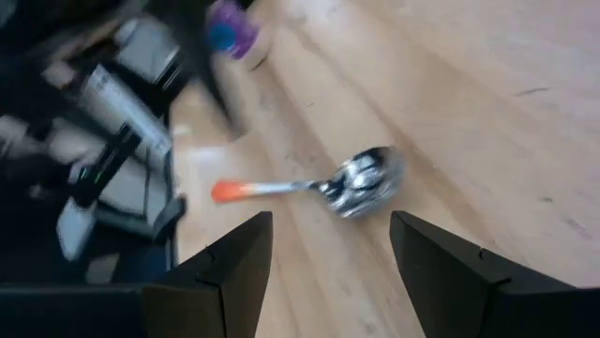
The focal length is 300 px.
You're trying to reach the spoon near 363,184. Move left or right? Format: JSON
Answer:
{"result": "right"}
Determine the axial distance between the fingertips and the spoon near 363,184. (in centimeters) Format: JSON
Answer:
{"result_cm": 5.4}
